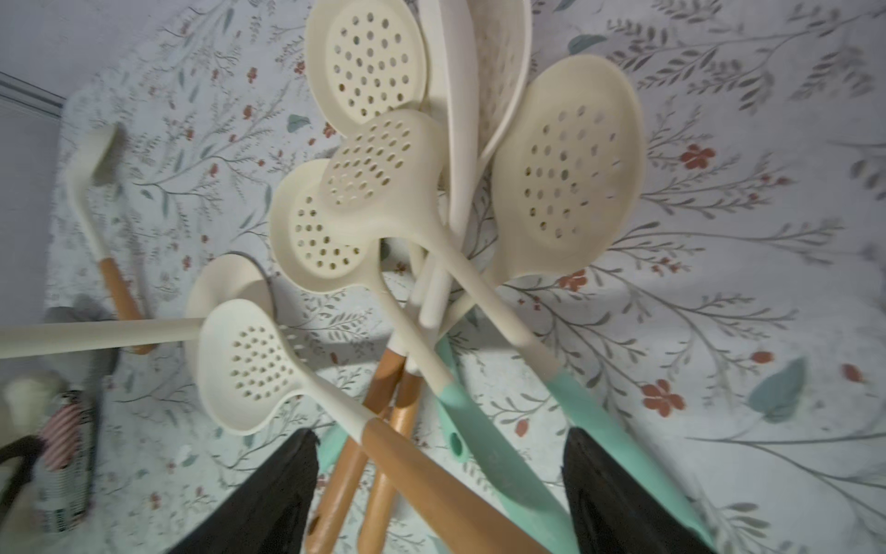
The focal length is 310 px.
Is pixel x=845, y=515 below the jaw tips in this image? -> Yes.
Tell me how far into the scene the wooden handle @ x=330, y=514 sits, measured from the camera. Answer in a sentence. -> Seen from the camera, the wooden handle @ x=330, y=514 lies at a depth of 192 millimetres.
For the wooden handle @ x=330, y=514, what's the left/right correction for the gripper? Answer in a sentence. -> The arm's lateral step to align the jaws with the wooden handle @ x=330, y=514 is 69 millimetres left.
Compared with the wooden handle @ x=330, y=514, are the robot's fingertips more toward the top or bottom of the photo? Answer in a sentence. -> The robot's fingertips are closer to the top edge than the wooden handle @ x=330, y=514.
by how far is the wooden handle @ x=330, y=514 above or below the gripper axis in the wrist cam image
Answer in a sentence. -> The gripper-frame vertical offset from the gripper line to the wooden handle @ x=330, y=514 comes out to 124 millimetres down.
